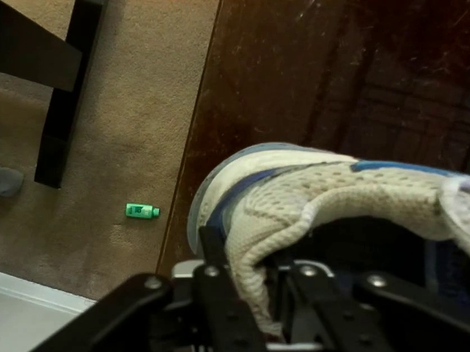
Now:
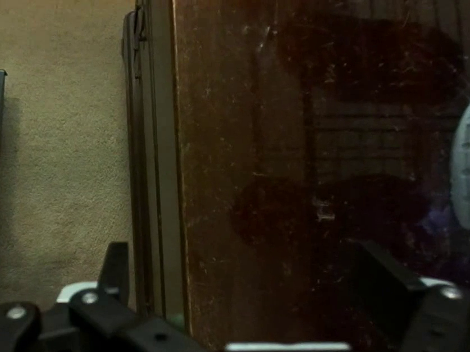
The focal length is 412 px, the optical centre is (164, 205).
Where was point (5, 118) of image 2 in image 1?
[112, 0]
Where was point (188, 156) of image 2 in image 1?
[206, 100]
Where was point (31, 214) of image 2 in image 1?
[115, 97]
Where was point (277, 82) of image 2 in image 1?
[304, 54]
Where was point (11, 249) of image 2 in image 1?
[92, 123]
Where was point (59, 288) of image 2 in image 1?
[123, 168]
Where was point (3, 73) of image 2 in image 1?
out of view
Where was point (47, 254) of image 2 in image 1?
[120, 136]
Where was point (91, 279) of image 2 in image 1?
[152, 169]
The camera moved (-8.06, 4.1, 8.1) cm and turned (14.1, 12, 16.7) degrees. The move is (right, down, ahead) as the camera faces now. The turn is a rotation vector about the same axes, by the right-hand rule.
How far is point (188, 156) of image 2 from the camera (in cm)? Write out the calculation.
Same point in image 1: (206, 100)
Lens distortion: small
Corrected for the turn = (206, 100) rotated by (-14.1, -12, -16.7) degrees = (104, 207)
Disparity in x = 104 − 188 = -84 px
Pixels from centre = 104 − 164 = -60 px
Depth = (focal length × move right − pixels from centre × move ahead) ÷ disparity = (412 × (-8.06) − (-60) × 8.1) ÷ (-84) = (-3320.72 − (-486)) ÷ (-84) = -2834.72 ÷ (-84) = 33.7 cm
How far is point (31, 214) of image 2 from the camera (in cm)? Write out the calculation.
Same point in image 1: (115, 97)
Lens distortion: small
Corrected for the turn = (115, 97) rotated by (-14.1, -12, -16.7) degrees = (12, 229)
Disparity in x = 12 − 31 = -19 px
Pixels from centre = 12 − 164 = -152 px
Depth = (focal length × move right − pixels from centre × move ahead) ÷ disparity = (412 × (-8.06) − (-152) × 8.1) ÷ (-19) = (-3320.72 − (-1231.2)) ÷ (-19) = -2089.52 ÷ (-19) = 110.0 cm
